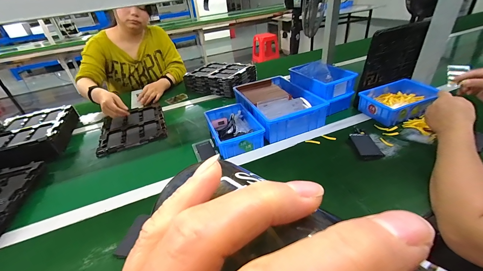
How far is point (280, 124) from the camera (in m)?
0.719
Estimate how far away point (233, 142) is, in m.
0.650
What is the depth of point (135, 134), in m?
0.807
